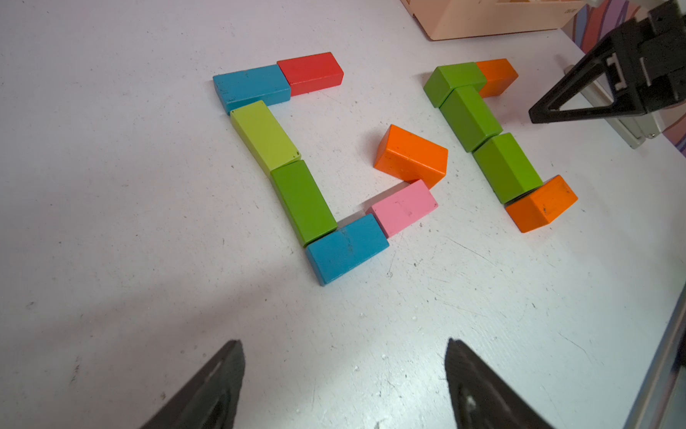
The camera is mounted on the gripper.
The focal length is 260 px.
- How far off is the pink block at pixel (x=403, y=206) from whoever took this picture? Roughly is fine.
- It's about 0.22 m away.
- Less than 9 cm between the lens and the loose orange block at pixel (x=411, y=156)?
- Nope.
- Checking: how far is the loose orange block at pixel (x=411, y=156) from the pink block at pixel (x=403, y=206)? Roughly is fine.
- approx 0.04 m
